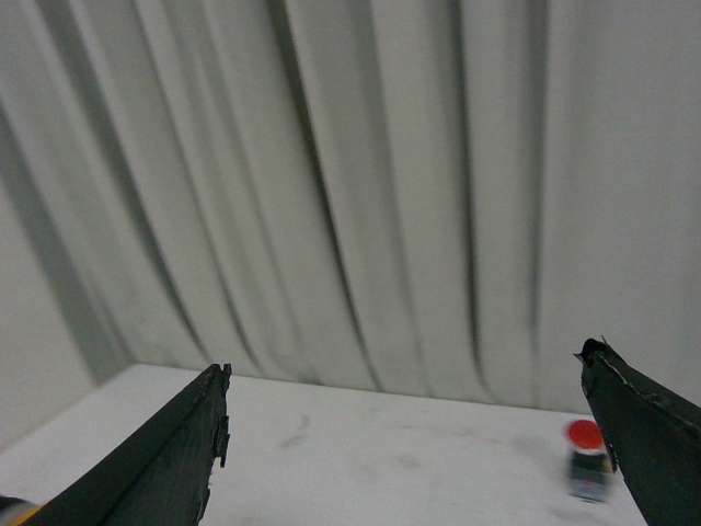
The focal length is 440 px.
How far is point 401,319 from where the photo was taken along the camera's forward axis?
0.58 metres

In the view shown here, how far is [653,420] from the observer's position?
79mm

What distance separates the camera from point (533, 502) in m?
0.45

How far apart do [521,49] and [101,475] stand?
17.43 inches

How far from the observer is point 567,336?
1.598 feet

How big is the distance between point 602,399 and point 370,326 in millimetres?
509

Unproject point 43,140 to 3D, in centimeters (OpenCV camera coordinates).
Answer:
(-52.4, -21.7, 73.5)

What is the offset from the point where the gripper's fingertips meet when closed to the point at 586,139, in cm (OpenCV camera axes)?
(20.7, -14.0, 29.5)

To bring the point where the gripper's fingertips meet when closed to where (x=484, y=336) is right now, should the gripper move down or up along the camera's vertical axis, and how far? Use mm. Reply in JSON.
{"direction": "down", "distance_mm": 61}

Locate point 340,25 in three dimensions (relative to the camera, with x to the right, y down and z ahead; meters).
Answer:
(-0.011, -0.249, 0.444)

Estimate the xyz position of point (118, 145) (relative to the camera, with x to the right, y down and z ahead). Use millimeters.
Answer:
(-362, -192, 674)

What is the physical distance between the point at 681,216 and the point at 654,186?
3.7 cm

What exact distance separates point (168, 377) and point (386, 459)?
1.694 feet

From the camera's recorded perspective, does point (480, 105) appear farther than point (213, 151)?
No

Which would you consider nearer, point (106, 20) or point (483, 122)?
point (483, 122)

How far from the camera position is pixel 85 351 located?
0.87 m

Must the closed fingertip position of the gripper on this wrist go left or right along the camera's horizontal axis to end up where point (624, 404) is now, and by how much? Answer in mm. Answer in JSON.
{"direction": "right", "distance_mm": 47}

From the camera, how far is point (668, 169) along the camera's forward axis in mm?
380

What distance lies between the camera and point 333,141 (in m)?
0.49

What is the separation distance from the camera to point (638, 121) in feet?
1.23

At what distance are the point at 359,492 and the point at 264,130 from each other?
1.457 ft

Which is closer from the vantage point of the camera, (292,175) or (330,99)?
(330,99)

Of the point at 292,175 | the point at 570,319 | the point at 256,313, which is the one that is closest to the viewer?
the point at 570,319

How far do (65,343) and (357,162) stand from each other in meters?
0.70

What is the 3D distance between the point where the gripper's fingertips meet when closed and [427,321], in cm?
46.0

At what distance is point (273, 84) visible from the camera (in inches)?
19.87

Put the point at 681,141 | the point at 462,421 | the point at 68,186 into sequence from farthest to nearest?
the point at 68,186 > the point at 462,421 > the point at 681,141
